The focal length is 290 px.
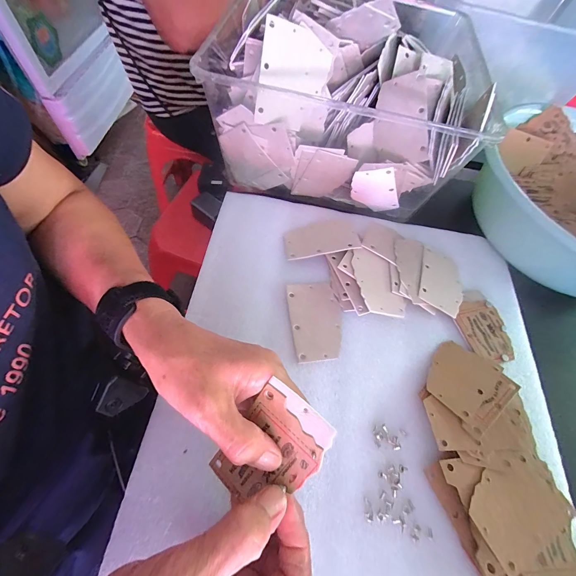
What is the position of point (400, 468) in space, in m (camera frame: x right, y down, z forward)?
(0.096, 0.154, 0.245)

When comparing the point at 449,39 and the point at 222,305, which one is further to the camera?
the point at 449,39

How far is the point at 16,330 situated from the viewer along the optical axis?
20.0 cm

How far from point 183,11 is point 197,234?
2.156ft

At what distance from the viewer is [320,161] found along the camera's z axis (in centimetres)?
32.4

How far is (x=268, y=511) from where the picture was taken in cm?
16.2

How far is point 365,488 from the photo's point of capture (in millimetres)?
236

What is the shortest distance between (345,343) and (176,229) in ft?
3.125

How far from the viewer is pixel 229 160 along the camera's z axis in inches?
14.01

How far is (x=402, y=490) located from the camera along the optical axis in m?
0.237

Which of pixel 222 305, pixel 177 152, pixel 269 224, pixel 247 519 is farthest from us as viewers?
pixel 177 152

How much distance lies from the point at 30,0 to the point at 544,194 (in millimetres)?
1948

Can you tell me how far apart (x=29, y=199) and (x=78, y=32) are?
5.334 feet

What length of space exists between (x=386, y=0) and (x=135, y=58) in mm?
675

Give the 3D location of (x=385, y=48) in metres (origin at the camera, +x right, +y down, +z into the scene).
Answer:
(0.107, -0.263, 0.316)

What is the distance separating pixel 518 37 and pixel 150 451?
87.1 cm

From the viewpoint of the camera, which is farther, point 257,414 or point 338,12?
point 338,12

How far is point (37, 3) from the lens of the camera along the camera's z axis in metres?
1.205

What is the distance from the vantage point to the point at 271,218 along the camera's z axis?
14.17 inches

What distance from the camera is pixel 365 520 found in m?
0.226

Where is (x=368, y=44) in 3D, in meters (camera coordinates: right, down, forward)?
(0.091, -0.276, 0.325)

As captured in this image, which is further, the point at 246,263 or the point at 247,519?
the point at 246,263

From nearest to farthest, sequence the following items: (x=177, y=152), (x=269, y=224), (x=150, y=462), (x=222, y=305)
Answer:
(x=150, y=462) < (x=222, y=305) < (x=269, y=224) < (x=177, y=152)
